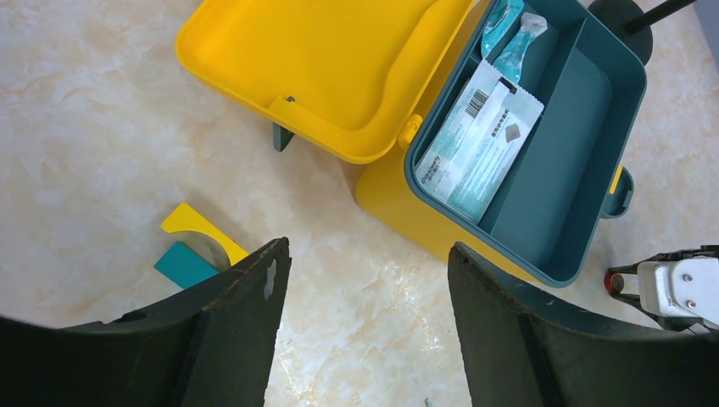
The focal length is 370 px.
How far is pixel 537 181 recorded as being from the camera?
0.29 metres

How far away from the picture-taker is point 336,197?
1.122ft

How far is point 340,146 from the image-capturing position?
240mm

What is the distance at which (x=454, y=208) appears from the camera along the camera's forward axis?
10.14 inches

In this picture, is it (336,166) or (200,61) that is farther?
(336,166)

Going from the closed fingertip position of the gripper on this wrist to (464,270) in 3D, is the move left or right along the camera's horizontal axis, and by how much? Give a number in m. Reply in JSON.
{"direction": "right", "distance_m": 0.034}

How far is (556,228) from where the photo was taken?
29.0 centimetres

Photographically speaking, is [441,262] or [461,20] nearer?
[461,20]

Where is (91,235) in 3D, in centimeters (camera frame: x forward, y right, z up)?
(27.6, -20.9, -2.4)

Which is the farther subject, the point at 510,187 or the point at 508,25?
the point at 508,25

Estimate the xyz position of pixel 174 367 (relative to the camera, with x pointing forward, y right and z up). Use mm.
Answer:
(62, -33, -28)

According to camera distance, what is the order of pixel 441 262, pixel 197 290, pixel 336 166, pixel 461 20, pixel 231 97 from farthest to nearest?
1. pixel 441 262
2. pixel 336 166
3. pixel 461 20
4. pixel 231 97
5. pixel 197 290

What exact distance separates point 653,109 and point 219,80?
0.56m

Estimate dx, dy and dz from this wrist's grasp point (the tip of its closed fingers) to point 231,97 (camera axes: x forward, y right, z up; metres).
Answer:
(0.089, -0.087, 0.089)

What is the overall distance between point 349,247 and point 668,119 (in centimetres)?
50.2

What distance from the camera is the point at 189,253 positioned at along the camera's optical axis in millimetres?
276

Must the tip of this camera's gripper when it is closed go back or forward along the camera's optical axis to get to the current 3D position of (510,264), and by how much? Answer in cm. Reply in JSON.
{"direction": "forward", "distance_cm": 10.2}

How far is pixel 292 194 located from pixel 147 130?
12.9cm

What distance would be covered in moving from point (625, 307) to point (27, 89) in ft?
2.09

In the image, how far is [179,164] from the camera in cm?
30.2

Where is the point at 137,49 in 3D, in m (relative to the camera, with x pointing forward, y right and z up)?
(0.300, -0.189, 0.127)

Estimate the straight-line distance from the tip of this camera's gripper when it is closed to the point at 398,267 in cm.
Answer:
21.2

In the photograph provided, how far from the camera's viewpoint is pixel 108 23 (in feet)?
0.97

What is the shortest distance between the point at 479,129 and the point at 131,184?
270 mm

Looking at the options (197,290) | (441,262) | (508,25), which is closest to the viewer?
(197,290)

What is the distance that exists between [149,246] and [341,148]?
0.18 meters

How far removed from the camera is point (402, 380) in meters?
0.34
